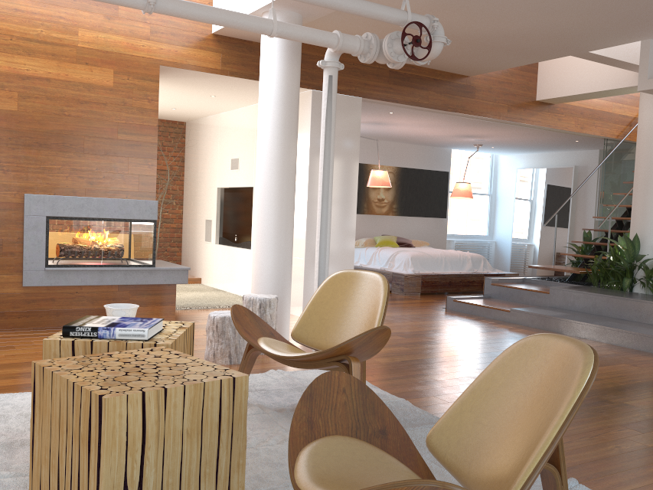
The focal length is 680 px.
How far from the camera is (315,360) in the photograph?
11.0 feet

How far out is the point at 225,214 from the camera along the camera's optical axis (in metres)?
8.66

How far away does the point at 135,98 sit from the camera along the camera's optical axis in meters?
5.85

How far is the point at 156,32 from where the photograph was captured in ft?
19.4

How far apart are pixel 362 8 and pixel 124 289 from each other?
3.12 m

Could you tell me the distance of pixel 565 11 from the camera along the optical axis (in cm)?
525

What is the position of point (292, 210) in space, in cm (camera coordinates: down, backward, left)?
(-28, -551, 28)

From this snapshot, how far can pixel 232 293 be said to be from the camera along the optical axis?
828cm

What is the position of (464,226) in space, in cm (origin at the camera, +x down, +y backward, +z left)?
(-36, -1303, -266)

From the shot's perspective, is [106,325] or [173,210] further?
[173,210]

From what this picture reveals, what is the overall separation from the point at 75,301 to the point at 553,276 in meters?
5.95

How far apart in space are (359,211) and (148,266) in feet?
19.4

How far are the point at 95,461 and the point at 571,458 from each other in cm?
212

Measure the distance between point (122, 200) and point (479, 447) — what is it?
15.0 ft

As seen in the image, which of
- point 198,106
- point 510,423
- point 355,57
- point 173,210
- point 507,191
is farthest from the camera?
point 507,191

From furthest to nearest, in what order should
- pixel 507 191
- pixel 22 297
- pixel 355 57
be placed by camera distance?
1. pixel 507 191
2. pixel 355 57
3. pixel 22 297

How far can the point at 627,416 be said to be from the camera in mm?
3758

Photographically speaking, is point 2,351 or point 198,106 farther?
point 198,106

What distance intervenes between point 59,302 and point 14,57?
197 cm

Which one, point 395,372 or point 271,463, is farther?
point 395,372

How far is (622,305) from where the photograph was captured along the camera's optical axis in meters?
6.62

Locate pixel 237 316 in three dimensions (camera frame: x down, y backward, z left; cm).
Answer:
(38, -362, 47)

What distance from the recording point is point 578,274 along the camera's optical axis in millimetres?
8393
